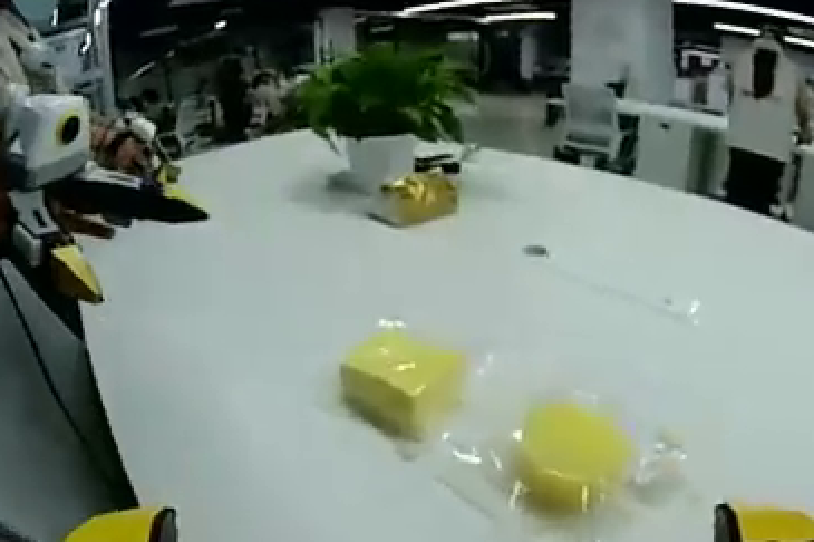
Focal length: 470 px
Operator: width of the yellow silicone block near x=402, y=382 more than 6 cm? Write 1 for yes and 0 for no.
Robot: 1
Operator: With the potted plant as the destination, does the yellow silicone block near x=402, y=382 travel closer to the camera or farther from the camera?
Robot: farther
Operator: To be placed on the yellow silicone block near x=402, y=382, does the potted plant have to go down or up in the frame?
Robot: down
